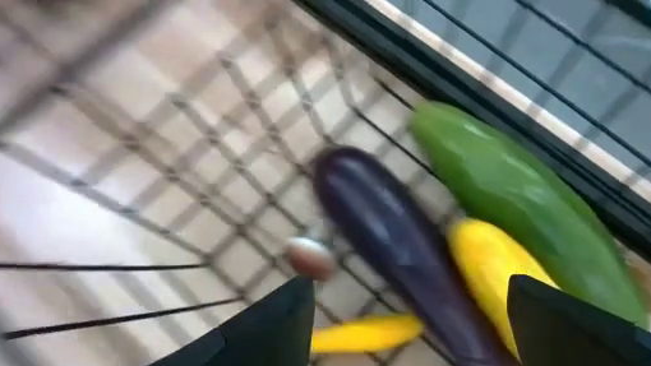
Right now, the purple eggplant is 95 millimetres from the gripper tips.
